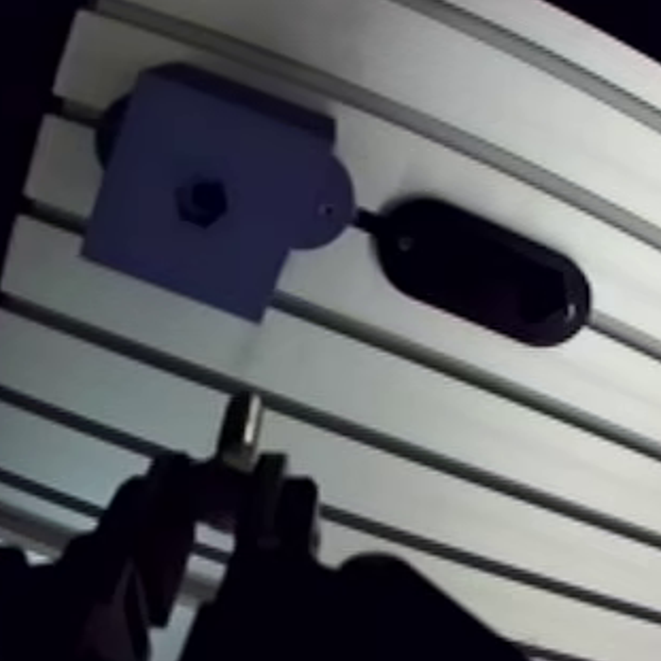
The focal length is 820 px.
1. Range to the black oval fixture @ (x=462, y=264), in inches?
Around 14 in.
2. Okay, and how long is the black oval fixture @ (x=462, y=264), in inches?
Best guess, 4 in.
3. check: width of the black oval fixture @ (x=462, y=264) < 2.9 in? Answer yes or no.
yes
